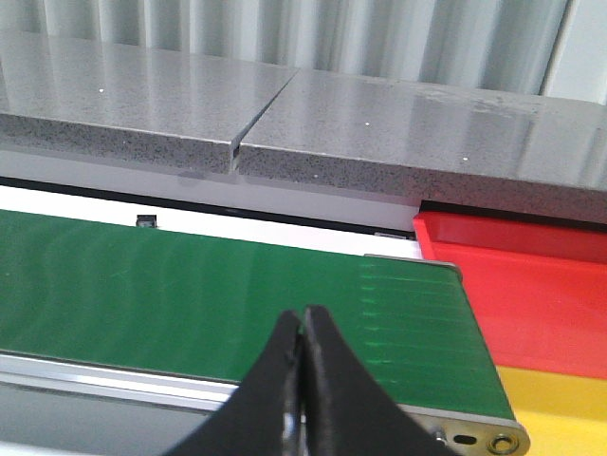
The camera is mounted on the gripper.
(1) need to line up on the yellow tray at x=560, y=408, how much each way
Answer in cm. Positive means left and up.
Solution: -18.0, -17.5
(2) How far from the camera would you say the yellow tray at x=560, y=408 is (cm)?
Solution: 33.5
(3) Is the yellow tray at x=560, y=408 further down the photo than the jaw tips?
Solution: yes
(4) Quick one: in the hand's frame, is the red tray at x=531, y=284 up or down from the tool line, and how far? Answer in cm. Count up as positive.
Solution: -16.8
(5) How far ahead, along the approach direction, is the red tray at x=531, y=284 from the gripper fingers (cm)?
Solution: 34.1
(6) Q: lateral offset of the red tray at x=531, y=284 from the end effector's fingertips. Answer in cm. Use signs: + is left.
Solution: -23.6
